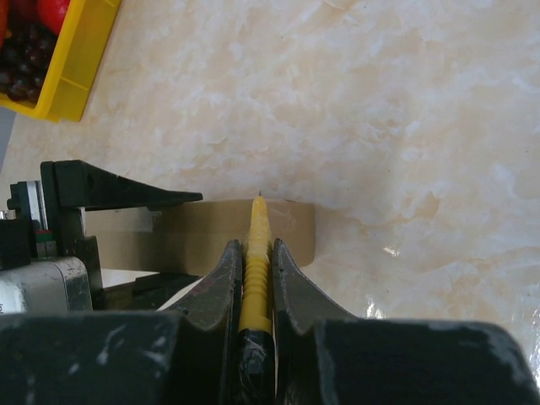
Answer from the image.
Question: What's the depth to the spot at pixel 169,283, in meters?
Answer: 0.224

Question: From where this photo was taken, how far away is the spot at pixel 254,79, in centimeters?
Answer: 34.5

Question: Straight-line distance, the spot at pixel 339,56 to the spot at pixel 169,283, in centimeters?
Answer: 24.5

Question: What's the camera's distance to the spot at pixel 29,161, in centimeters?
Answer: 53.3

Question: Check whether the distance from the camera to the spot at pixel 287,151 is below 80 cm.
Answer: Yes.

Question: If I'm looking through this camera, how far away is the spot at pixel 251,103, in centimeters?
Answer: 34.2

